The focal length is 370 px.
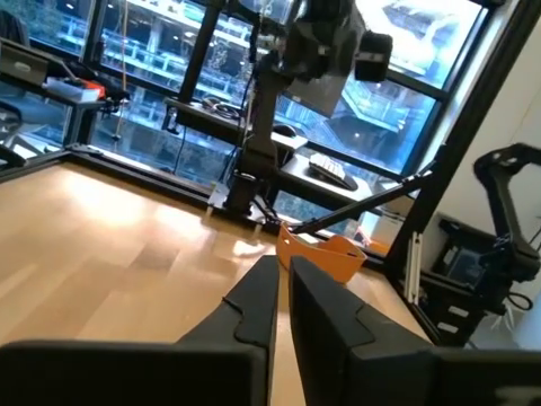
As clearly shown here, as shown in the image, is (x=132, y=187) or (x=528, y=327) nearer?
(x=132, y=187)

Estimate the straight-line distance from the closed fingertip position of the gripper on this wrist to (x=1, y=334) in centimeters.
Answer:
31.1

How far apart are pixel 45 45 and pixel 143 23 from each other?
3.113 feet

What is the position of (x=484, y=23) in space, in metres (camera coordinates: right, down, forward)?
(1.937, -1.639, 3.438)

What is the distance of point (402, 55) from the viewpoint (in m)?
3.541

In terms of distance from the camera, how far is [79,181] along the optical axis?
65.2cm

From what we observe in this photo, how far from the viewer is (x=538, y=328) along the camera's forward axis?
3.162 metres

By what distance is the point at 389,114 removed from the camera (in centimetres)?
364.0

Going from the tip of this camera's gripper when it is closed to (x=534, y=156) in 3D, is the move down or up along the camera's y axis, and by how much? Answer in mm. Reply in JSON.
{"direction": "up", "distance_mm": 122}

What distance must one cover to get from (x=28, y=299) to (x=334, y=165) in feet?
4.296

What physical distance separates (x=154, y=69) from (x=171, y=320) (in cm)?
343.9

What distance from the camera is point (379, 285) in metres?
0.746

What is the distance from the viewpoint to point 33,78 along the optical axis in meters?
1.762

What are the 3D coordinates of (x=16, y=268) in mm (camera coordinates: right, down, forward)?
(-271, 70, 367)

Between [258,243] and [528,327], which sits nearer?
[258,243]

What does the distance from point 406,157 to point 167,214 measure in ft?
11.360

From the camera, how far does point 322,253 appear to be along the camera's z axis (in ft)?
2.016

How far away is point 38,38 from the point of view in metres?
3.241

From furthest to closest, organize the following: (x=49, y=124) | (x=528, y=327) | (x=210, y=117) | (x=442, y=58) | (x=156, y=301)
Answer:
(x=442, y=58)
(x=528, y=327)
(x=49, y=124)
(x=210, y=117)
(x=156, y=301)

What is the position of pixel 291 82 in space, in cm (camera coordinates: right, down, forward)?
(2.9, -17.7, 54.1)

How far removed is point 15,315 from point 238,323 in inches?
13.75

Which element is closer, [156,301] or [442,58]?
[156,301]

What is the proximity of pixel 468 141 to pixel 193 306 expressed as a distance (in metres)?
0.616

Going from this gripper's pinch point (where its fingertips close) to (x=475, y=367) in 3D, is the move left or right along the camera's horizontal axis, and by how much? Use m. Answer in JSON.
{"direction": "right", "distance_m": 0.017}

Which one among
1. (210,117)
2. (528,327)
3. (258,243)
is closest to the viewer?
(258,243)

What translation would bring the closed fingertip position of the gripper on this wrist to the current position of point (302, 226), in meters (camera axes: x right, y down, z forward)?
(0.064, 0.029, 0.675)

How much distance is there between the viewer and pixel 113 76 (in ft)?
11.067
